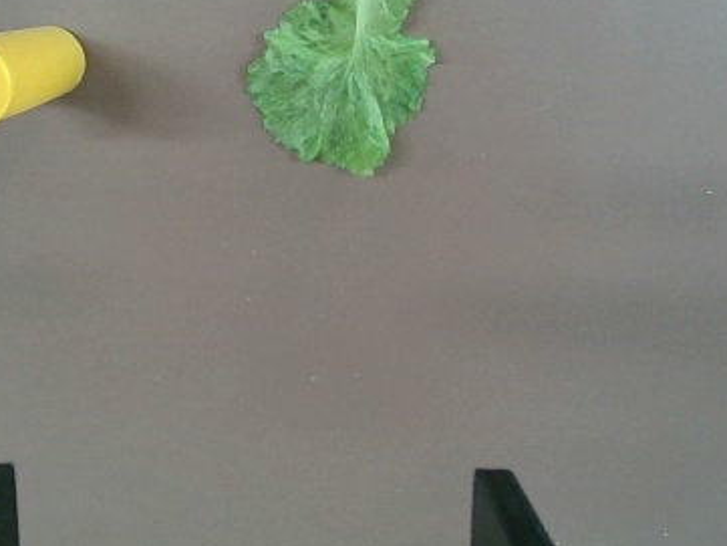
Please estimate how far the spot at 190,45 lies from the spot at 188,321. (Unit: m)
around 0.206 meters
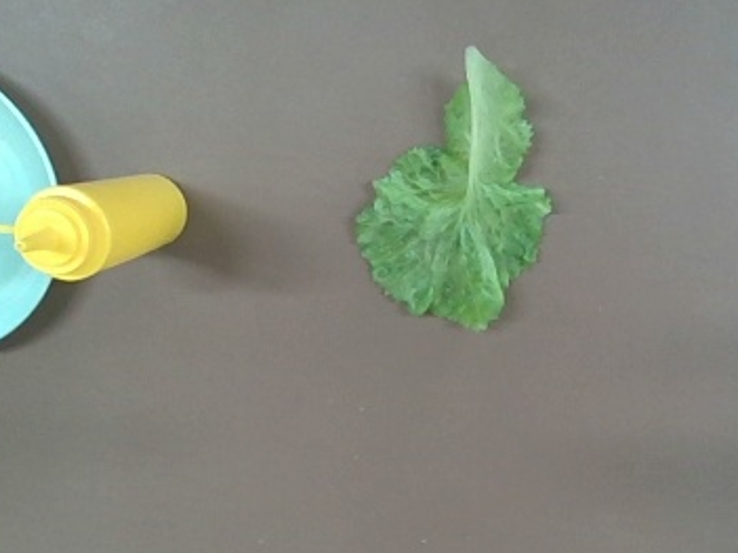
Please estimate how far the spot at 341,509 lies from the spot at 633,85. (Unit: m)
around 0.352 meters
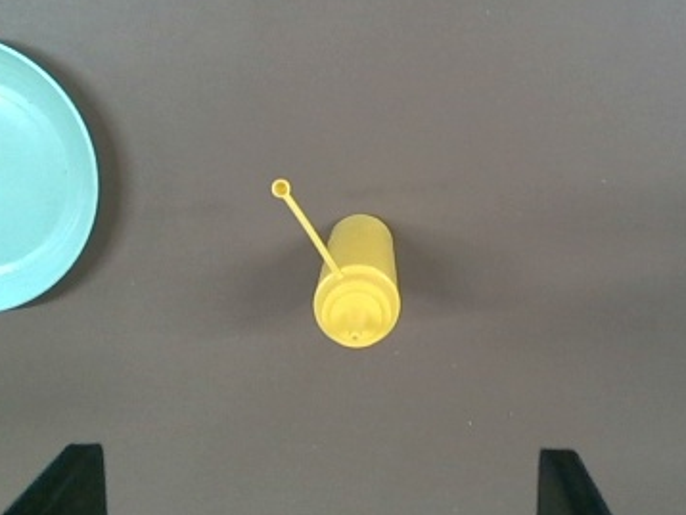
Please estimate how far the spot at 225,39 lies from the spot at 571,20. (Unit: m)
around 0.243 meters
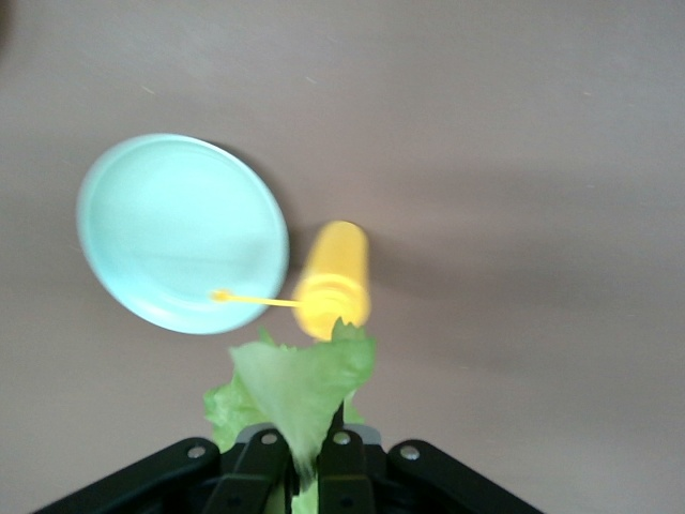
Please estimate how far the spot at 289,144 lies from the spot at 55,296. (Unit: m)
around 0.315 meters
